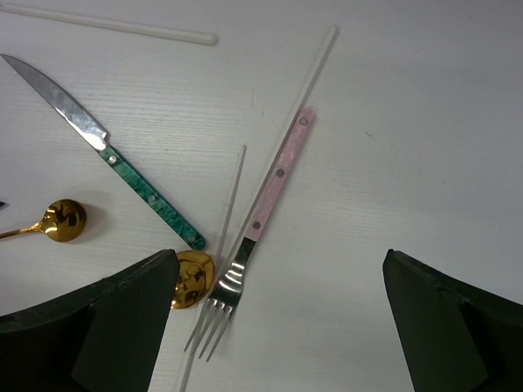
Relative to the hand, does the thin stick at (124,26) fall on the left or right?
left

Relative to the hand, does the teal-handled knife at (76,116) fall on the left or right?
left

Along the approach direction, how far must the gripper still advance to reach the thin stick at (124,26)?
8.8 inches

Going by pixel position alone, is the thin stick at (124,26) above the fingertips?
yes

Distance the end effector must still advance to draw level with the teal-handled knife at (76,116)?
6.5 inches

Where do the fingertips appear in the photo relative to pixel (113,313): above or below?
above

